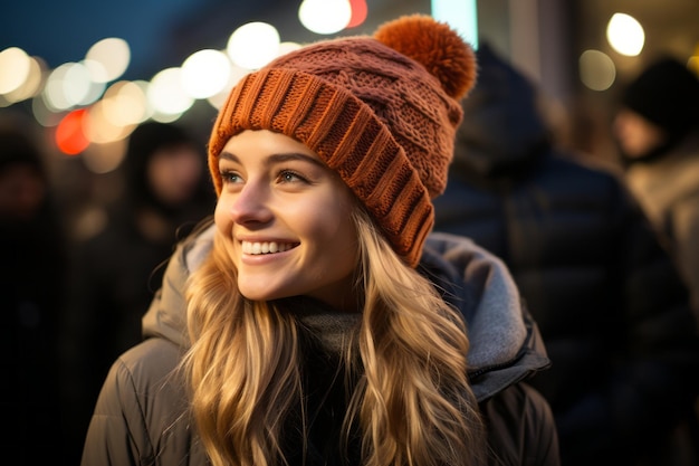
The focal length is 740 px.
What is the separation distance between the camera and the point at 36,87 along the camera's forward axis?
70.7 ft

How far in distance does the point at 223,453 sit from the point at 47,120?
960 inches

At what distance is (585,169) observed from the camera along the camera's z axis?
2.93m

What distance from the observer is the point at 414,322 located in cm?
181

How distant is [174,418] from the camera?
1.76m

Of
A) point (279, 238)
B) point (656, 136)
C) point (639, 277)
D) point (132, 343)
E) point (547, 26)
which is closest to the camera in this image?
point (279, 238)

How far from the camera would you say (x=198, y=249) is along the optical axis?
2021mm

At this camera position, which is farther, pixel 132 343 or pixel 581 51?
pixel 581 51

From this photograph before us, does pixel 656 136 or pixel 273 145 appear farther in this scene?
pixel 656 136

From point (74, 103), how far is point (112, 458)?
24260 millimetres

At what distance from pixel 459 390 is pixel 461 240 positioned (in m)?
0.71

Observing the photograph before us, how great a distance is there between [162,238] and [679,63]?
3119 mm

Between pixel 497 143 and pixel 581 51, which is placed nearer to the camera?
pixel 497 143

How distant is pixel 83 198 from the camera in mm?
6969

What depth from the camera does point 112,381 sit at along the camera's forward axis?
5.80 ft

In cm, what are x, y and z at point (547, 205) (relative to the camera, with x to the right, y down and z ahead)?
(75, -11, 283)

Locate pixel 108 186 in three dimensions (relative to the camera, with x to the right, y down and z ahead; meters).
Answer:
(-1.89, -0.37, 5.83)

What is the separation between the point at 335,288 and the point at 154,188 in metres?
2.37

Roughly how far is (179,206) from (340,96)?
8.11ft

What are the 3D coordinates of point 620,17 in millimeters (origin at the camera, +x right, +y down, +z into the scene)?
(2238, -1781, 6148)

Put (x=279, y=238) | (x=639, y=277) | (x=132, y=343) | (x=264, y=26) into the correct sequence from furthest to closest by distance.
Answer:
(x=264, y=26)
(x=132, y=343)
(x=639, y=277)
(x=279, y=238)

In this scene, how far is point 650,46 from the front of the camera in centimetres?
600

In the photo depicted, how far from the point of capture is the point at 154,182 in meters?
4.05
